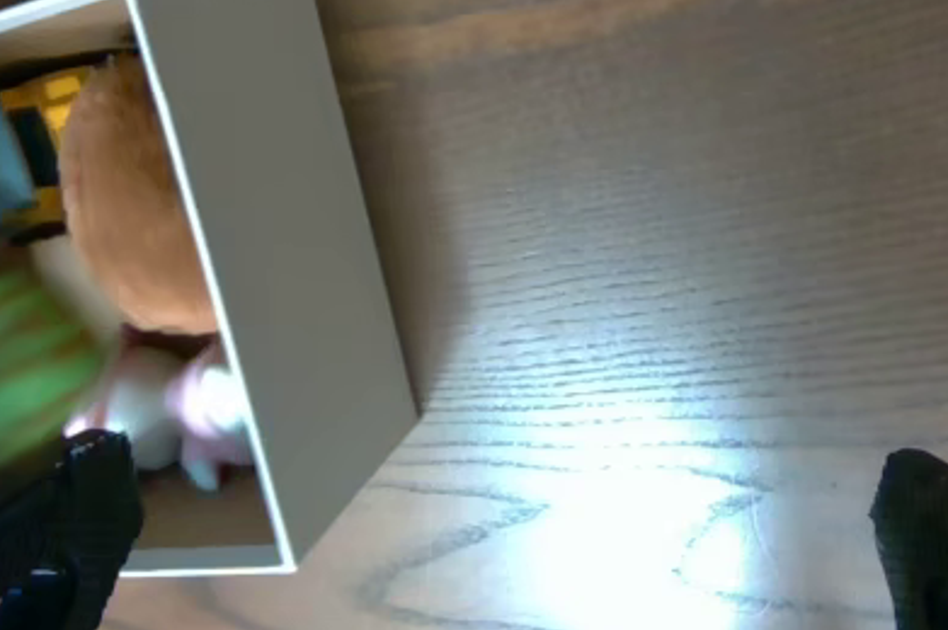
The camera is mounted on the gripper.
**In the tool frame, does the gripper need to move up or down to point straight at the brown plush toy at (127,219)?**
Down

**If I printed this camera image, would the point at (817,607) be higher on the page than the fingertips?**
No

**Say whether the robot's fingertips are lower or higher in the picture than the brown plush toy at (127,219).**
Lower

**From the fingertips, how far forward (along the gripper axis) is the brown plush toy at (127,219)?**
6.2 in

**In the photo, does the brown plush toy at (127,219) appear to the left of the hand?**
Yes

